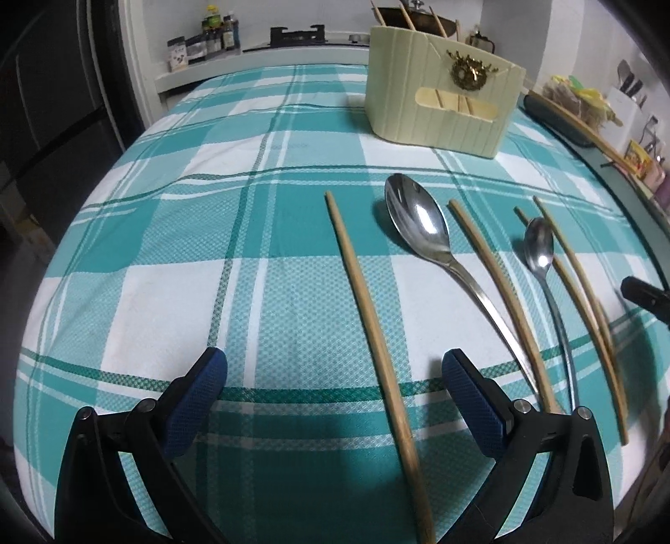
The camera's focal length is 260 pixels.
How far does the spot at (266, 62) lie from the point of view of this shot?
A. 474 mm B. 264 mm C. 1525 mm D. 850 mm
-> A
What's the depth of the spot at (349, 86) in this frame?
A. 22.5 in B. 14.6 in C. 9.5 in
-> B
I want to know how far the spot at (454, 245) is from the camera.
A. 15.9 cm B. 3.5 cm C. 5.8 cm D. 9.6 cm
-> A
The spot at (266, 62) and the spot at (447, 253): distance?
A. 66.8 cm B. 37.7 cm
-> A
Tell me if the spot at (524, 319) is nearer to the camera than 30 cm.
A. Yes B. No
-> A
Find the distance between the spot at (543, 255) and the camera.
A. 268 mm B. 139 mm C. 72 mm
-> B
